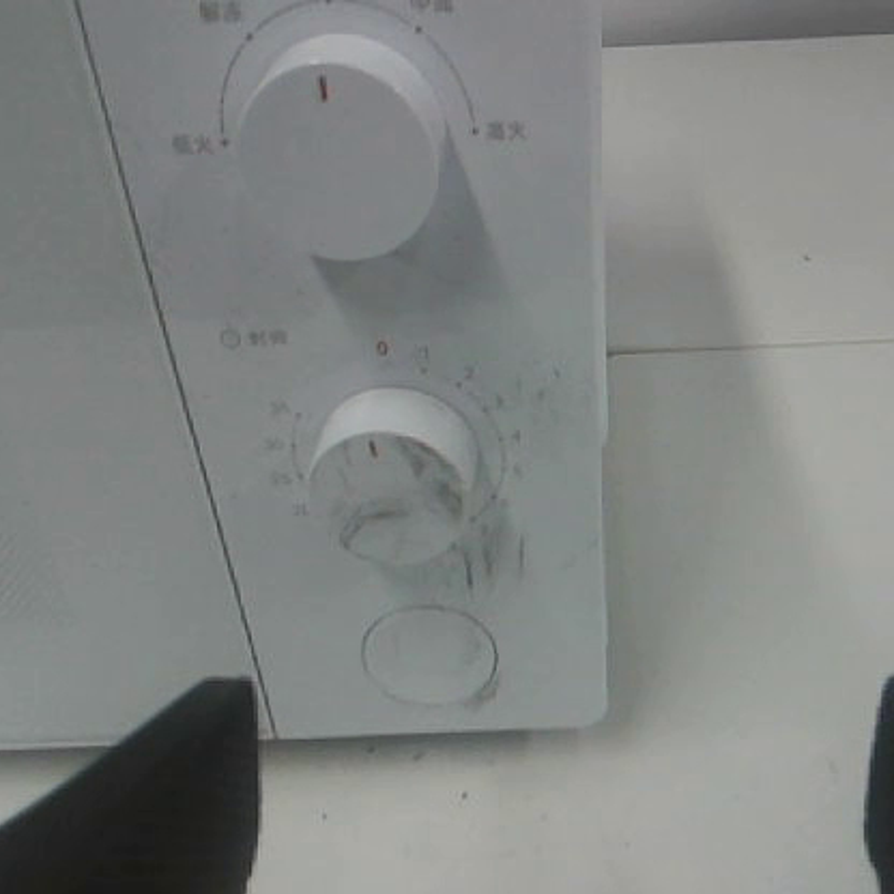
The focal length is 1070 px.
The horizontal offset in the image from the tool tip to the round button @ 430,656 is 33 mm to the left.
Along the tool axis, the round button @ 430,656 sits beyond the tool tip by 149 mm.
